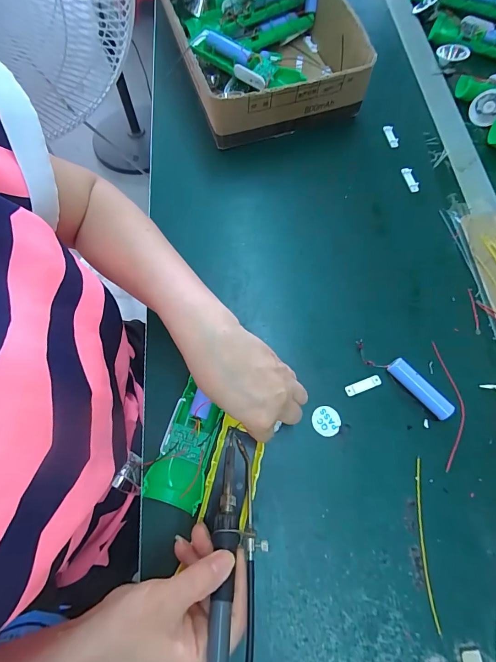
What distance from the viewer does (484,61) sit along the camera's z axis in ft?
1.714

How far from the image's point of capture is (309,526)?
13.11 inches

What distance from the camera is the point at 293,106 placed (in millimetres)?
426

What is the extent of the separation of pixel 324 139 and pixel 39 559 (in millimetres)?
536

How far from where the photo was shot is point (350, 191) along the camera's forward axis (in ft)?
1.455

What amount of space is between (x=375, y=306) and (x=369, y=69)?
0.300 meters

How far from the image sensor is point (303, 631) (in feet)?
1.028

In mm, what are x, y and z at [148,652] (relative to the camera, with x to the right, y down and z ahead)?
(-64, 199, 241)

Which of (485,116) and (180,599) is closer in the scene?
(180,599)

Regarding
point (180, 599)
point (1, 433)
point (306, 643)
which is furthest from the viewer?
point (306, 643)

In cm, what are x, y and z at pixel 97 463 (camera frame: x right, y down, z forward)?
(-10.7, 9.0, 25.3)

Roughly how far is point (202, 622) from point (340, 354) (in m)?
0.248

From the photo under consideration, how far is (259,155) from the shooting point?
46.1cm

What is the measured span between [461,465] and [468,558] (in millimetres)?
73

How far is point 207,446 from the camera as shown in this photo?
1.063 ft

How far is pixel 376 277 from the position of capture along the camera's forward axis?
1.347 ft

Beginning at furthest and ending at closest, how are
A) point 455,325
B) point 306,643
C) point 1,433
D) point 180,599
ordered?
point 455,325 > point 306,643 > point 180,599 > point 1,433

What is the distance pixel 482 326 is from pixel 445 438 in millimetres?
135

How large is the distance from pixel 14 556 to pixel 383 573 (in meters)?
0.284

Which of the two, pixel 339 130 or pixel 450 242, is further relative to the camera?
pixel 339 130

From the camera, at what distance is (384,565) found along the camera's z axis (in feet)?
1.076

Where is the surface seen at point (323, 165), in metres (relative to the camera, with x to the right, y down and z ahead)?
(0.101, -0.228, 0.454)

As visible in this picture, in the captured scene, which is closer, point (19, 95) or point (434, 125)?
point (19, 95)
